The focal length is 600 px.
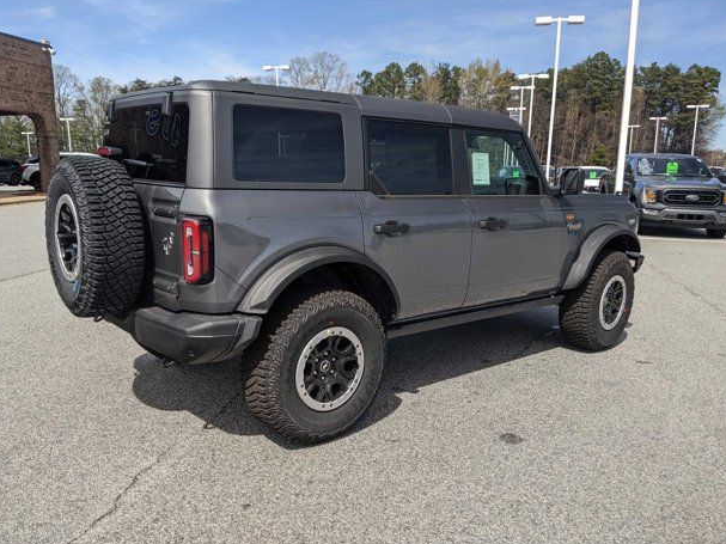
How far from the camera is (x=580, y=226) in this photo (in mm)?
4904

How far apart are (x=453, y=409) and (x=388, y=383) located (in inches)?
24.5

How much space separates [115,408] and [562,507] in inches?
108

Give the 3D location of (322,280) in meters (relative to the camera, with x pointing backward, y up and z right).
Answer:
(-3.59, -0.05, -0.24)

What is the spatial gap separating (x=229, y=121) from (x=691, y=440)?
10.4 feet

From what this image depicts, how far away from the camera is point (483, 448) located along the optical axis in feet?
11.1

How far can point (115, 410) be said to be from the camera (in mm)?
3797

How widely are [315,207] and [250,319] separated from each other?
721mm

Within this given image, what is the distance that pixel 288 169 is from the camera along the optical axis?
3287mm

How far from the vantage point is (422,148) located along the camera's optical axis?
396cm

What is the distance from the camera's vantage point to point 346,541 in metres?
2.53

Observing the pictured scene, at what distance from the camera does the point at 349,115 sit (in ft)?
11.7

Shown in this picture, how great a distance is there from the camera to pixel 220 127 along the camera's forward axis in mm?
3041

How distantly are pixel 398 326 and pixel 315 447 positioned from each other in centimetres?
95

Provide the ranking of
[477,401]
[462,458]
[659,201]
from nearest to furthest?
1. [462,458]
2. [477,401]
3. [659,201]

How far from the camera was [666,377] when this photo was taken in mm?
4617

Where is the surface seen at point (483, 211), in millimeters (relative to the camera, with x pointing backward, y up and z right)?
(-4155, 422, 837)

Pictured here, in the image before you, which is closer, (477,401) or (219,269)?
(219,269)

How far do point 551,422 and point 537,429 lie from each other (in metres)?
0.16

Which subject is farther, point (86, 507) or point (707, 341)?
point (707, 341)

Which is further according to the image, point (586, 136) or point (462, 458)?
point (586, 136)

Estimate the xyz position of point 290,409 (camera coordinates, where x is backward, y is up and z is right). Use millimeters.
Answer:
(-3191, -735, -390)

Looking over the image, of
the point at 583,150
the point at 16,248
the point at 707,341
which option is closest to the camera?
the point at 707,341
